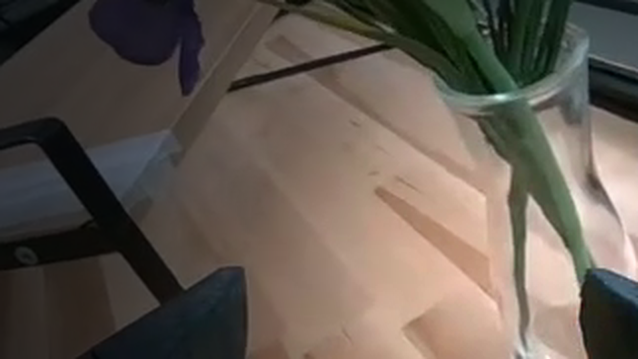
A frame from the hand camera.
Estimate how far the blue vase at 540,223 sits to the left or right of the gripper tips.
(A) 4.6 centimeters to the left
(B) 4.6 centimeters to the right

B

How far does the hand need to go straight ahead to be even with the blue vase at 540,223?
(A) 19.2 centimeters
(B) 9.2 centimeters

B

